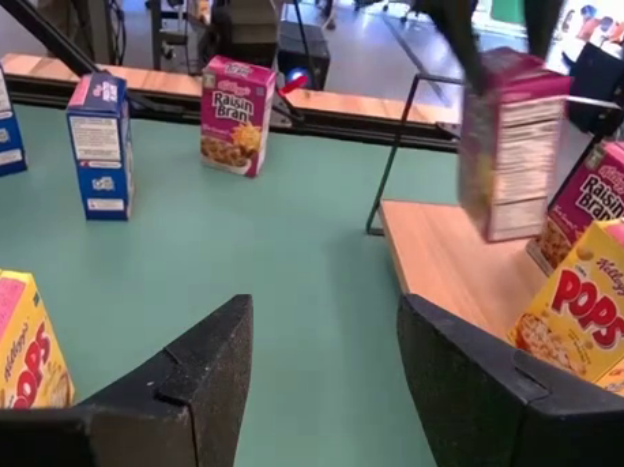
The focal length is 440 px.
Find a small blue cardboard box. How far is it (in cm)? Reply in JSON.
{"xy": [98, 113], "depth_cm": 37.5}
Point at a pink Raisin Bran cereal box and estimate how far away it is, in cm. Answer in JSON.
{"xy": [237, 82], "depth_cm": 47.5}
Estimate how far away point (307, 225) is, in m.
0.494
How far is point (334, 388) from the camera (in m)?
0.347
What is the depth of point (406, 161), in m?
0.643
